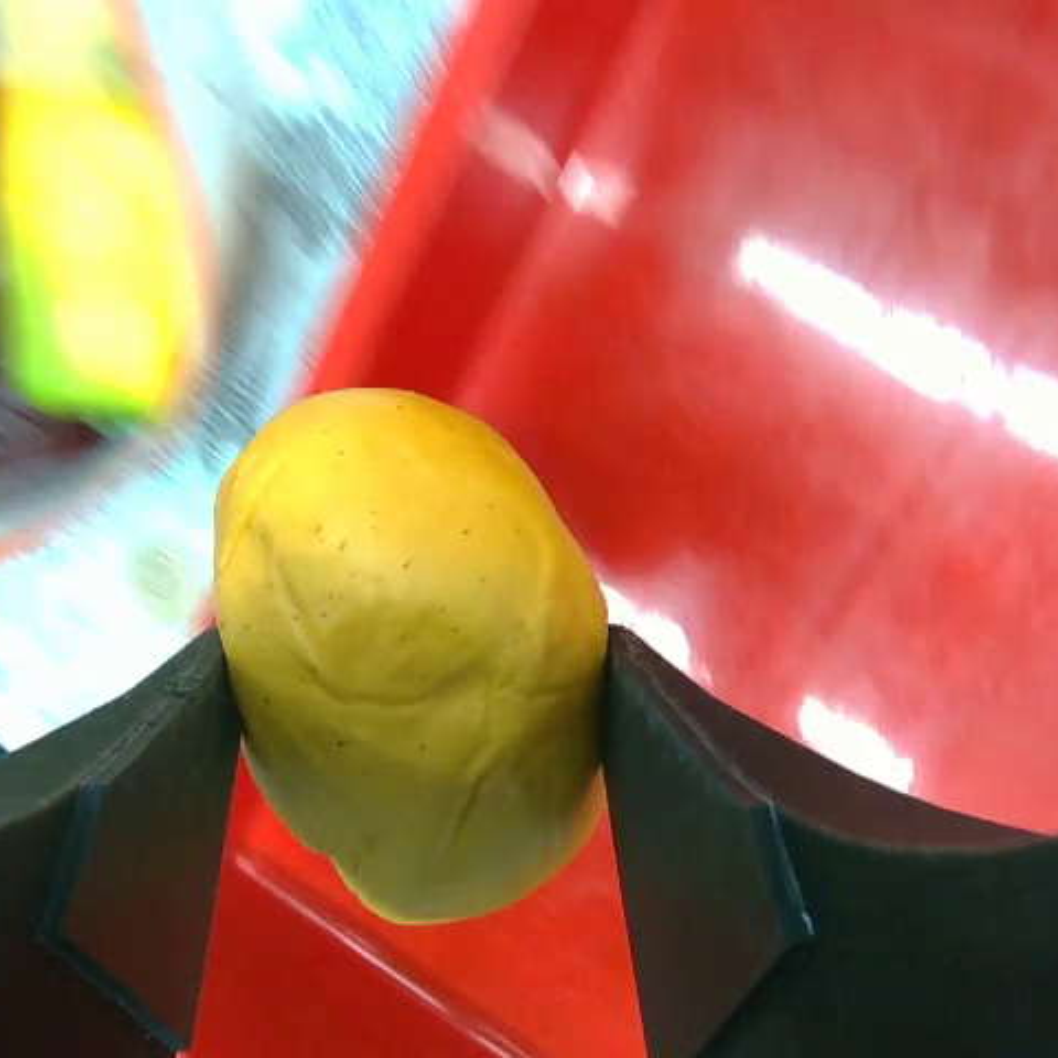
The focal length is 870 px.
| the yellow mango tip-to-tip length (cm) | 8.5 |
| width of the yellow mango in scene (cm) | 5.7 |
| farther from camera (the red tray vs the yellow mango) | red tray |
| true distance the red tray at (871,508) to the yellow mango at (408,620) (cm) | 17.9 |
